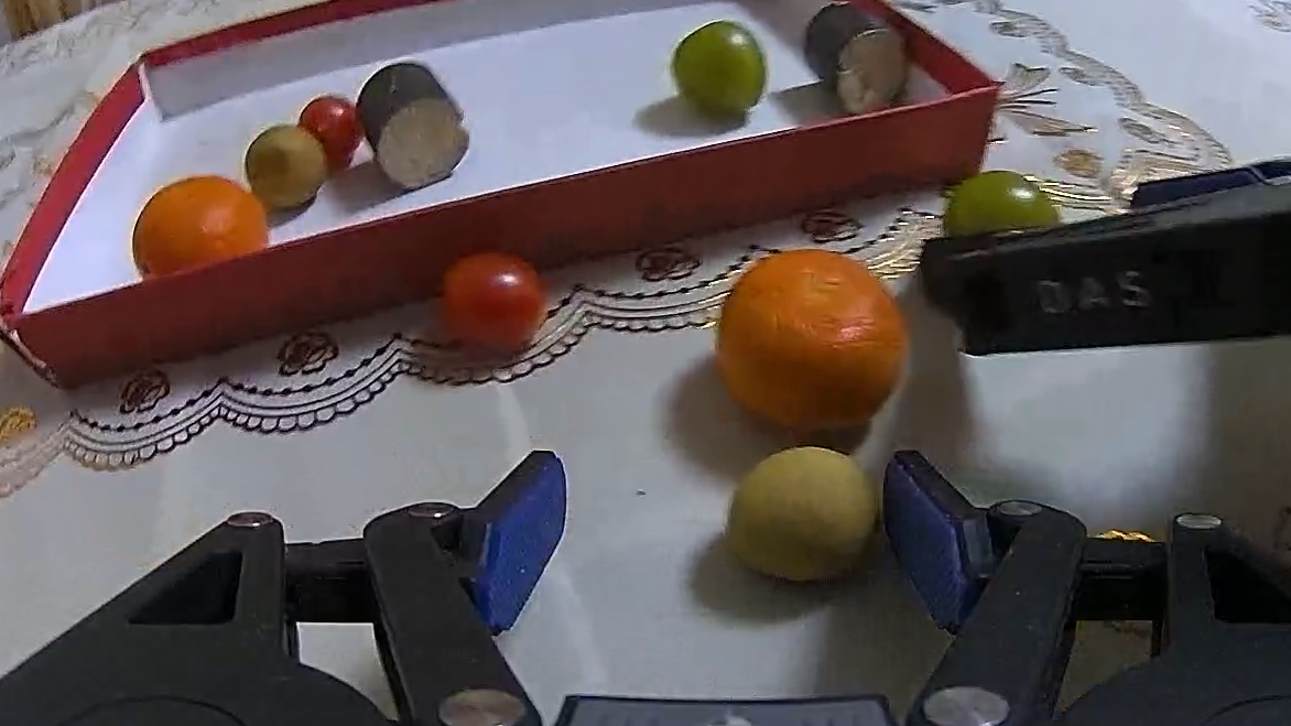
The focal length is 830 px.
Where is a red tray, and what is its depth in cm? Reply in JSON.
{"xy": [553, 116], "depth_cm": 30.6}
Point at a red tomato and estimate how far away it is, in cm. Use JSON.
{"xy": [491, 295], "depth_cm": 19.9}
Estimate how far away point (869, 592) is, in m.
0.154
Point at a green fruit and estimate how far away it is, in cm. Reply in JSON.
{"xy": [718, 62], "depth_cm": 28.8}
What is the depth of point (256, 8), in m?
0.450
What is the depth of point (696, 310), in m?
0.223
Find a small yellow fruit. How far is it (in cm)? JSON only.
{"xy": [803, 513], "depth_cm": 14.7}
